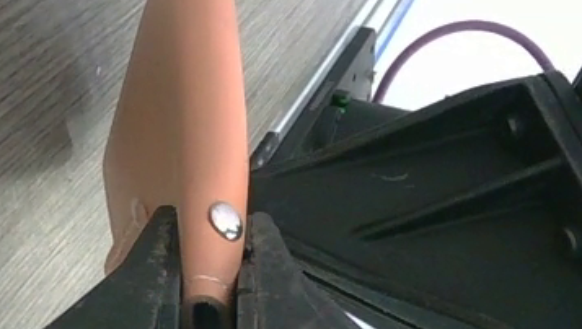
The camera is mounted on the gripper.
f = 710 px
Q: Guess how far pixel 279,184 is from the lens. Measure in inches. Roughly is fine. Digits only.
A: 7
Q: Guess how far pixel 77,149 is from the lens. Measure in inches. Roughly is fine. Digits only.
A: 8
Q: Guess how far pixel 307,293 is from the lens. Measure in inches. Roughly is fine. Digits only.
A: 4
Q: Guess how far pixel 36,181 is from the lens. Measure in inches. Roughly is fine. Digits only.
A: 8
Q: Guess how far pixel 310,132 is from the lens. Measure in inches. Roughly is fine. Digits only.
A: 16
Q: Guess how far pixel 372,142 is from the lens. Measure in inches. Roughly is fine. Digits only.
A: 7
